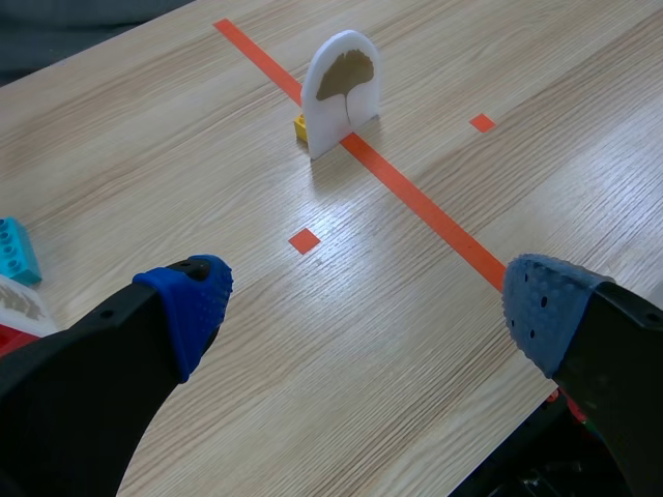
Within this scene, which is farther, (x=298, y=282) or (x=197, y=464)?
(x=298, y=282)

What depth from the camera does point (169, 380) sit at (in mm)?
97

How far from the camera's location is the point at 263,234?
1.155 ft

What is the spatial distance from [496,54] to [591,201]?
0.202 metres

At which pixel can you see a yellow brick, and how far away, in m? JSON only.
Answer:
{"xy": [301, 126], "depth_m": 0.387}

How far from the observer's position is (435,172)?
1.226 ft

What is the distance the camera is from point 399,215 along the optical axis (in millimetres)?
354

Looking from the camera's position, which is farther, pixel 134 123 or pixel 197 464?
pixel 134 123

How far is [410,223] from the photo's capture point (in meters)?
0.350

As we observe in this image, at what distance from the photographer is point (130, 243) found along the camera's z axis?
35.4cm

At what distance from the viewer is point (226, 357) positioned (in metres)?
0.305

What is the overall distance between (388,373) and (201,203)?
8.74 inches

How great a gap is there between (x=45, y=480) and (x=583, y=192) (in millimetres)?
406

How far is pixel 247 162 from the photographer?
0.390m

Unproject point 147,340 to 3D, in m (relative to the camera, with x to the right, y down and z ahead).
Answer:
(-0.041, 0.018, 0.087)

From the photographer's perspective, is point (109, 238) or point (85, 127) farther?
point (85, 127)

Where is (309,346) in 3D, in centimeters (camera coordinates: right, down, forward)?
(-2.0, 6.7, 30.6)

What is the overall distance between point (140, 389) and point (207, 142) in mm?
359
